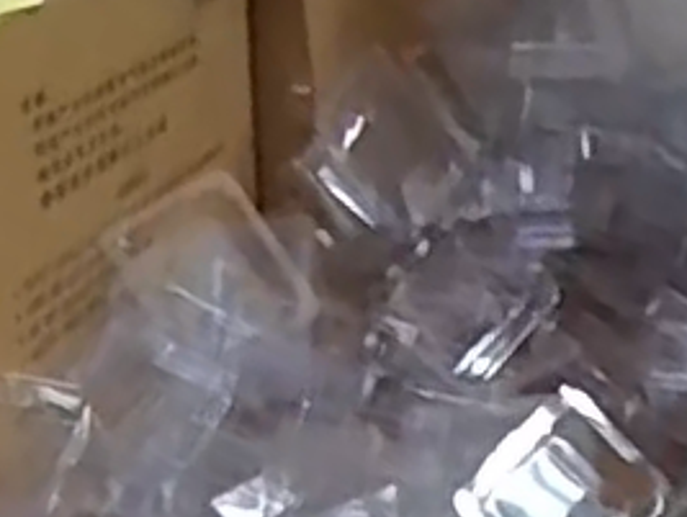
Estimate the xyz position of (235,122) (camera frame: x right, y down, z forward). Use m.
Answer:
(-0.061, -0.077, 0.833)

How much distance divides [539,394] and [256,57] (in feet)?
0.849

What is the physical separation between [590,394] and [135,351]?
0.740 feet

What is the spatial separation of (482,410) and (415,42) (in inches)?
10.40

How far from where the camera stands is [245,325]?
70.1cm

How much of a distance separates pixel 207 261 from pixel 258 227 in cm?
8.6

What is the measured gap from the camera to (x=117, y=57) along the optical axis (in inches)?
27.94

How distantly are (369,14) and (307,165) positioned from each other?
113 mm

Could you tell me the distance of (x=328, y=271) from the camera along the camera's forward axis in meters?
0.795

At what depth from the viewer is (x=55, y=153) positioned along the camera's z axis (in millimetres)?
675

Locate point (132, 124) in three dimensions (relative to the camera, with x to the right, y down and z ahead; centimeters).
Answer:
(-10.5, -6.7, 73.3)

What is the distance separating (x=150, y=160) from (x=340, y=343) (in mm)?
135

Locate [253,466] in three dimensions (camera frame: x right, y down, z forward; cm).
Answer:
(-4.1, 9.5, 68.4)

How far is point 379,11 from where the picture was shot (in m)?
0.861

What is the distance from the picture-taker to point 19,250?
663 millimetres

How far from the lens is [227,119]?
0.827 meters

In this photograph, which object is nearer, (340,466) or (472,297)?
(340,466)

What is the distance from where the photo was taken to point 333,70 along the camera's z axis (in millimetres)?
837

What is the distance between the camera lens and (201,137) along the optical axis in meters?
0.806
